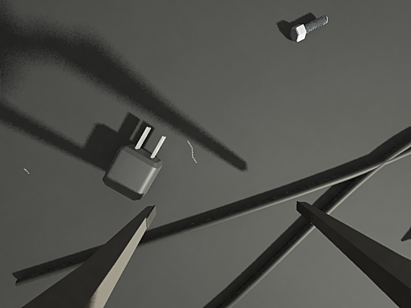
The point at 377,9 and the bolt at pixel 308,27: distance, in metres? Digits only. 0.059
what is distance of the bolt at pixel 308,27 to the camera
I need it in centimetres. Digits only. 13.7
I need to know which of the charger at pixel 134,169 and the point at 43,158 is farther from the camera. point at 43,158
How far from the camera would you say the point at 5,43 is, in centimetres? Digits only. 14.1
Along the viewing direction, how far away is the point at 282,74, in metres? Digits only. 0.147
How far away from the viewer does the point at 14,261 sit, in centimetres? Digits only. 15.9
